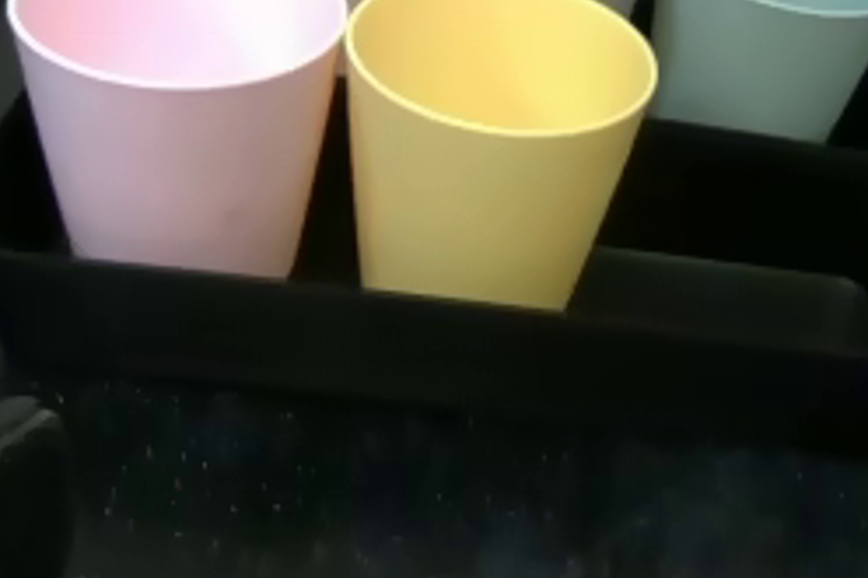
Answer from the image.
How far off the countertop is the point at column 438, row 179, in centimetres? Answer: 7.1
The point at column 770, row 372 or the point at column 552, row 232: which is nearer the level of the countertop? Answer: point at column 770, row 372
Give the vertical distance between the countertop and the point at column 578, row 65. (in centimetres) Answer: 7.5
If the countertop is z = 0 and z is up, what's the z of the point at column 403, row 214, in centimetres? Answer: 5.5
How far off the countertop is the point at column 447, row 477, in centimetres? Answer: 0.0
